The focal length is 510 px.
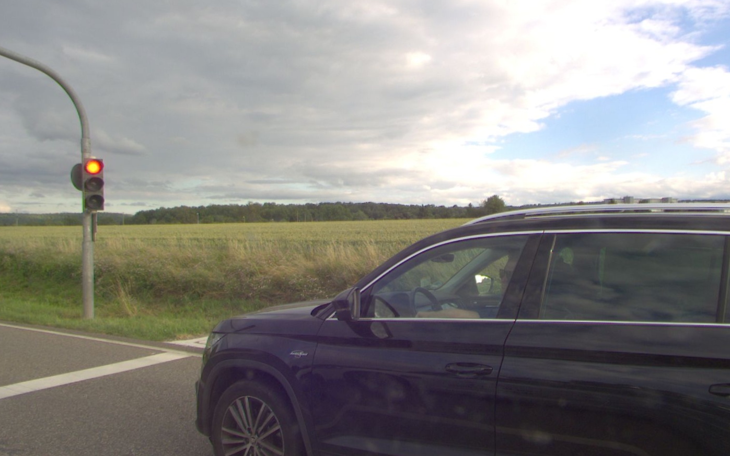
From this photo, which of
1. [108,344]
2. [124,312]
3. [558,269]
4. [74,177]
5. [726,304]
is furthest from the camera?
[124,312]

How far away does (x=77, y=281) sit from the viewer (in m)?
17.6

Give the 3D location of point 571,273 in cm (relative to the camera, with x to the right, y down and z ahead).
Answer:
(92, 20, 228)

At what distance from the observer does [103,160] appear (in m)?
11.6

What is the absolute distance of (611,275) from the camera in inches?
87.2

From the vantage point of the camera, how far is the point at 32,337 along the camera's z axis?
8696mm

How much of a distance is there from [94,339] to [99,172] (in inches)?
175

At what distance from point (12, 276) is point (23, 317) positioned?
1076 centimetres

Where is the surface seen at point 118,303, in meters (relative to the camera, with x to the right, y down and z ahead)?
(-7.08, 2.10, 14.77)

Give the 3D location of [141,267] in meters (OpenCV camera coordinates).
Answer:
(-6.75, 1.16, 15.57)

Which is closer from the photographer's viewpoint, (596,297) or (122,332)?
(596,297)

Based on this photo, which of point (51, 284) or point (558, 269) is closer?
point (558, 269)

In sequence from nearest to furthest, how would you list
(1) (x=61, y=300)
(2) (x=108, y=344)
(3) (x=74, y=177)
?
(2) (x=108, y=344), (3) (x=74, y=177), (1) (x=61, y=300)

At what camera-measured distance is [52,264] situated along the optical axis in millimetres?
19278

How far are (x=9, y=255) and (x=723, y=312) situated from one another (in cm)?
2484

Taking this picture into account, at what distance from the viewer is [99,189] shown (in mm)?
11505

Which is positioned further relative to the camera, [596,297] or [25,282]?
[25,282]

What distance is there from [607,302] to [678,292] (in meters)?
0.31

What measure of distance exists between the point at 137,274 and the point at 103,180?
450 centimetres

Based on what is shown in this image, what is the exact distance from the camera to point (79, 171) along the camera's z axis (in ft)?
38.2

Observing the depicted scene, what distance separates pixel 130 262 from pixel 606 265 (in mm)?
16019

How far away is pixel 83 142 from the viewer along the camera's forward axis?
458 inches

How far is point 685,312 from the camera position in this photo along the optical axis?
6.73 feet
